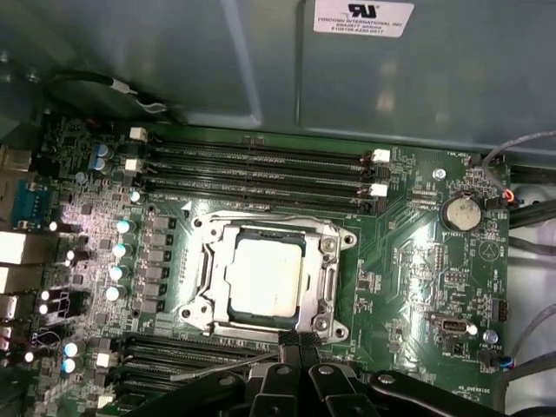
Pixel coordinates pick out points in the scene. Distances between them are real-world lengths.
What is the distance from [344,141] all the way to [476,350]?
14.8 cm

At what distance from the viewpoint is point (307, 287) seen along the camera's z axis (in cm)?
20.3

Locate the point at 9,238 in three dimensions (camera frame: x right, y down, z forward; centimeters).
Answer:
(-15.1, 1.4, 19.1)

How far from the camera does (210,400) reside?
9.7 centimetres

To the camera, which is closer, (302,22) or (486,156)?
(302,22)

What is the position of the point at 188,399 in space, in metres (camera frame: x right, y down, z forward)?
(-0.025, 0.052, 0.095)

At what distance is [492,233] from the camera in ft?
0.682

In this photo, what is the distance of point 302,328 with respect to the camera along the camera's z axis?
0.199 m

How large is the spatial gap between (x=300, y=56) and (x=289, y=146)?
3.28 inches

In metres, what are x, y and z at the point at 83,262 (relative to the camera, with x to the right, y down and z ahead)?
(-0.124, 0.032, 0.218)

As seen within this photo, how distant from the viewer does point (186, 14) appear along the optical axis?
4.86 inches

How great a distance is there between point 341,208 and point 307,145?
4.6 centimetres

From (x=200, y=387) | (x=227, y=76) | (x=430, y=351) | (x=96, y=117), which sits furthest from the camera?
(x=96, y=117)

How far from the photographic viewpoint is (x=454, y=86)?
0.478 ft

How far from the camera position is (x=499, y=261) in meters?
0.206

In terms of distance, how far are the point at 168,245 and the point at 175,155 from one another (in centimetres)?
5.7

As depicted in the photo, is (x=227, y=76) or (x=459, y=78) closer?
(x=459, y=78)

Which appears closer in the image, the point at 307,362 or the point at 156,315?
the point at 307,362

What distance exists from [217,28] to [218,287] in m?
0.138

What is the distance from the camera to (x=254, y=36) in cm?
12.8

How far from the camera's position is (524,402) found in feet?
0.678

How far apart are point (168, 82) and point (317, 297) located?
5.70 inches

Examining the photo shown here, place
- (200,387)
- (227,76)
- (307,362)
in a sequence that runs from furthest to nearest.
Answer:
(227,76)
(307,362)
(200,387)
